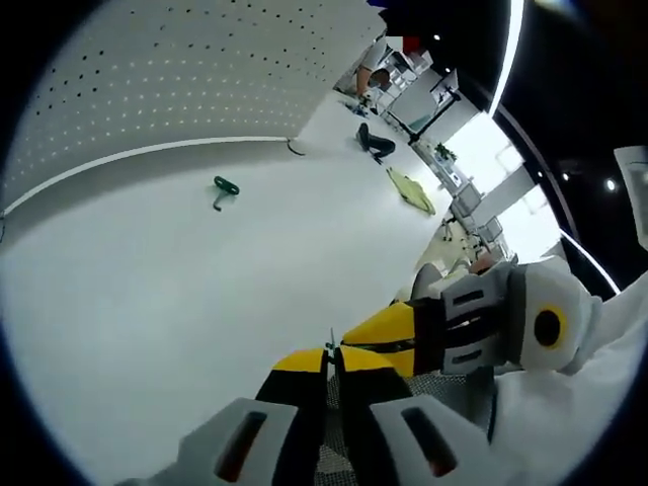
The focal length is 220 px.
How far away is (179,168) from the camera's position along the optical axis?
0.831 ft

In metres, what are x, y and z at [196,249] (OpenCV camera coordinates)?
(-0.155, 0.002, 0.219)

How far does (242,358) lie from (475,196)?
3998 millimetres

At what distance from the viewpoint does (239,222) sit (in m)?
0.276

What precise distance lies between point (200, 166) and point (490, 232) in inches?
188.29

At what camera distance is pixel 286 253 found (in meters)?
0.296

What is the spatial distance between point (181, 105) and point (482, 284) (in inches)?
16.17

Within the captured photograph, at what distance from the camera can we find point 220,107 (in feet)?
0.871

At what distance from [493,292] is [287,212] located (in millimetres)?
303

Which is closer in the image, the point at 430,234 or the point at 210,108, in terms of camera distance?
the point at 210,108

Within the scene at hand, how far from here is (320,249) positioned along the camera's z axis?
33.9 cm

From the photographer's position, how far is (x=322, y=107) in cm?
80.2

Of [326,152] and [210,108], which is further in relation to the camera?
[326,152]

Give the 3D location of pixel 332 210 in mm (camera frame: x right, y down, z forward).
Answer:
(9, -73, 415)

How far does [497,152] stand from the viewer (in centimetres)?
364.7

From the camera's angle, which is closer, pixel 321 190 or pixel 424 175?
pixel 321 190

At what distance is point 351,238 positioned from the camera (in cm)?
40.4

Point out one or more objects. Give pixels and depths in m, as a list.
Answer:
- white table [152, 304]: 0.157 m
